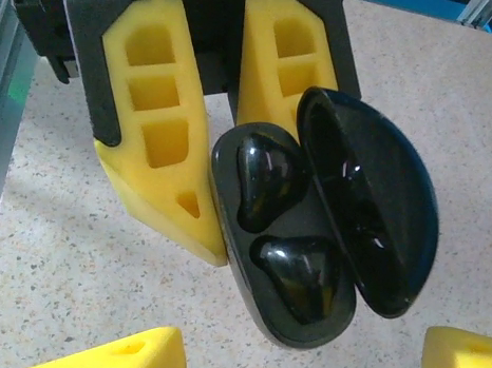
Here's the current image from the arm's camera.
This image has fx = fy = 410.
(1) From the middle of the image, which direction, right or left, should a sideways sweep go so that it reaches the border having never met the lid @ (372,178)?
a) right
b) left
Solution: b
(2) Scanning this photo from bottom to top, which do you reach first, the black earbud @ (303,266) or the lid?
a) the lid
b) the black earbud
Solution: b
